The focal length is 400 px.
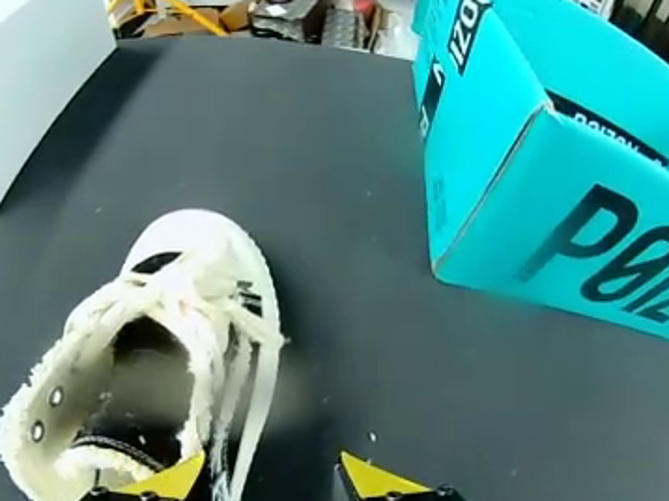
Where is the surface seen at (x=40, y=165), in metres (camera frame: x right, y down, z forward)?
(-0.274, -0.096, 0.296)

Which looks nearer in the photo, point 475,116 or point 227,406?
point 227,406

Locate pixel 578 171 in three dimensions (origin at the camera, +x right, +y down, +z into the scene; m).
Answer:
(0.121, -0.044, 0.166)

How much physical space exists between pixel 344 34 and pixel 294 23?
22.8 cm

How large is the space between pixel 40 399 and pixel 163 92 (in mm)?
340

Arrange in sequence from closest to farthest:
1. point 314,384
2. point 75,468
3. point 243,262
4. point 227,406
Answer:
point 75,468, point 227,406, point 243,262, point 314,384

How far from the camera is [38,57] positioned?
276 millimetres

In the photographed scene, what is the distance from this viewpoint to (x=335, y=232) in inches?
11.16

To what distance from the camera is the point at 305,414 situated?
0.699 ft

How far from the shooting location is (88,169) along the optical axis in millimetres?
296

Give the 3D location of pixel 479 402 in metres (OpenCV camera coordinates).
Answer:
(0.097, 0.094, 0.230)

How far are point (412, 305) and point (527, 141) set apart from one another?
0.137 metres

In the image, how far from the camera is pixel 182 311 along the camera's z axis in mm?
151

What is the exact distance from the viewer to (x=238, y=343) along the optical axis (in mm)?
173

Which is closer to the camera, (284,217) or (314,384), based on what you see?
(314,384)

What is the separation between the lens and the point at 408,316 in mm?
255

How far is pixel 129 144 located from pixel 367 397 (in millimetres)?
291

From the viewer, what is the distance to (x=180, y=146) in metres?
0.317

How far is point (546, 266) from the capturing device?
9.22 inches

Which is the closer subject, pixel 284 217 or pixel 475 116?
pixel 475 116

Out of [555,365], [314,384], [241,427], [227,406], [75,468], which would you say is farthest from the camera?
[555,365]

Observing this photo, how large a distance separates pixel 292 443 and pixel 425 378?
0.301 ft

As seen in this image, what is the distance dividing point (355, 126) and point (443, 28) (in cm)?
12.4
